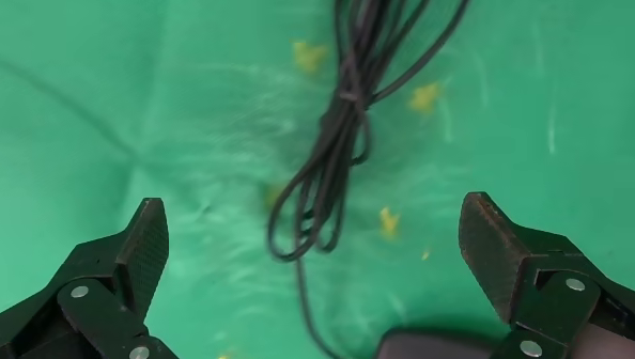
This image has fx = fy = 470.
range to the spot at <88, 160>: 17.1 cm
the spot at <15, 175> ↔ the spot at <375, 313> distance: 16.6 cm
the spot at <633, 140> depth: 24.6 cm
